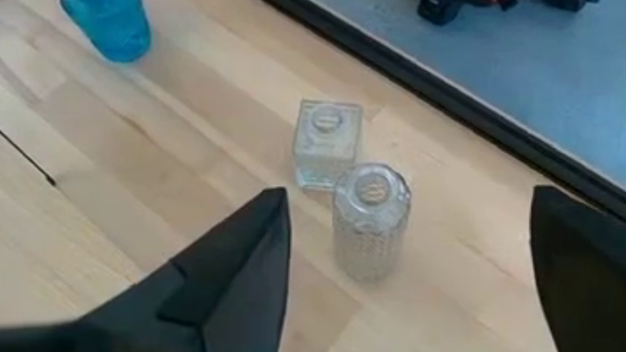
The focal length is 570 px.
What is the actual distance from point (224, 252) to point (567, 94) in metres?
1.61

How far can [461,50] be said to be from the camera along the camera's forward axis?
1580 millimetres

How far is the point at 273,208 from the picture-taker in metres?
0.10

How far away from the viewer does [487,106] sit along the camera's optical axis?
533 millimetres

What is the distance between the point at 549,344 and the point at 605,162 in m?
1.13

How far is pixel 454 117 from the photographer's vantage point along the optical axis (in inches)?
21.20

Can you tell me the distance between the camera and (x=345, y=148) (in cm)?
45.2

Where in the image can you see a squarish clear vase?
(327, 143)

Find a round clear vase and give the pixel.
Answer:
(373, 217)

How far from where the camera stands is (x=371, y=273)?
467 mm

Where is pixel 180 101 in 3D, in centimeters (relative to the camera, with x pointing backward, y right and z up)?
(-56.3, -12.8, 7.4)

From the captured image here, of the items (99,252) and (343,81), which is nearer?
(99,252)

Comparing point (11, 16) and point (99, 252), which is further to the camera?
point (11, 16)

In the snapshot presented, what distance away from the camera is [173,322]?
64 mm

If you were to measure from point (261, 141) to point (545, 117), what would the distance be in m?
1.16

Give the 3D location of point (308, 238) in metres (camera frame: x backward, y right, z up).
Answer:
(-0.501, -0.003, -0.053)

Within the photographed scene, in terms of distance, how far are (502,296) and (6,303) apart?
35.4 cm

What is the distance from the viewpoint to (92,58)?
58.9cm

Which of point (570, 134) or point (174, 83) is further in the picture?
point (570, 134)
